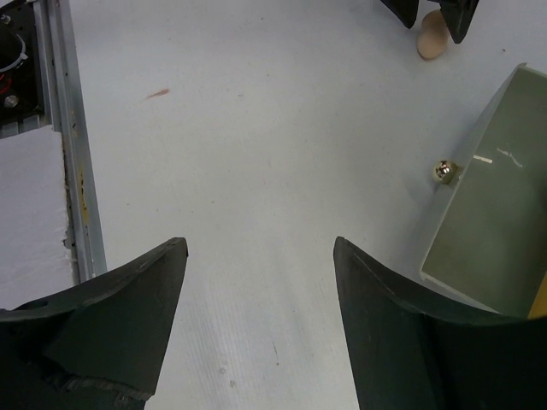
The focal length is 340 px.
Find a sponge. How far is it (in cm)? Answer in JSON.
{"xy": [433, 40], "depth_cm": 39.2}
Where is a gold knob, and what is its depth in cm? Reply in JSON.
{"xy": [442, 170], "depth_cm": 30.6}
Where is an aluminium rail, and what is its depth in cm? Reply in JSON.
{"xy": [73, 171], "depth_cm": 41.6}
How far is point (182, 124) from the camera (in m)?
0.419
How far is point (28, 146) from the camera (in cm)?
42.7
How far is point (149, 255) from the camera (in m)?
0.119
